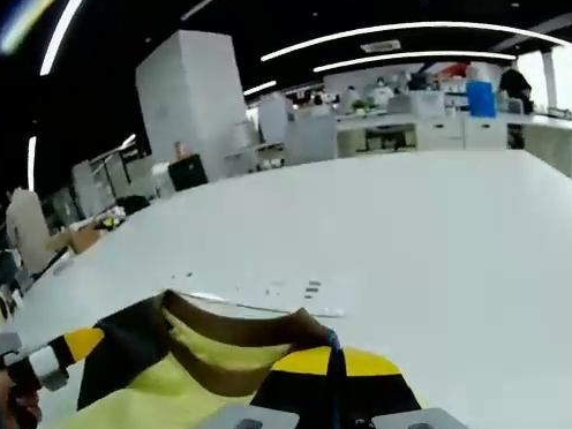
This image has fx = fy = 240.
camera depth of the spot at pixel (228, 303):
26 cm
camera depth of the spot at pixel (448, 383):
10 cm
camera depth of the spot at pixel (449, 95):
410 cm
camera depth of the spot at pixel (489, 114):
142 cm
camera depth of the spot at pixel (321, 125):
159 cm
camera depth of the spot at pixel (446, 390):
10 cm
